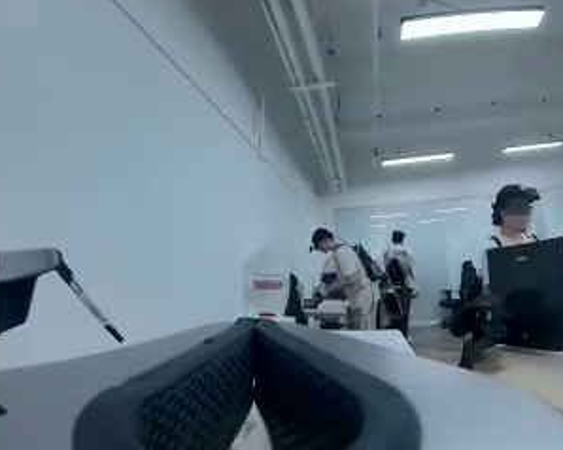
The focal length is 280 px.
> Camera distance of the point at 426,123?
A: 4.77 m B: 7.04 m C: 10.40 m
A
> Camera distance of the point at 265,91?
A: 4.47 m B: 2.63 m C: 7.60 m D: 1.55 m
B
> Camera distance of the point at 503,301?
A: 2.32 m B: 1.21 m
B
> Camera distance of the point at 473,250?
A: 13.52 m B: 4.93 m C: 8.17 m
B
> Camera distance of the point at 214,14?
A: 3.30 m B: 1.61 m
B
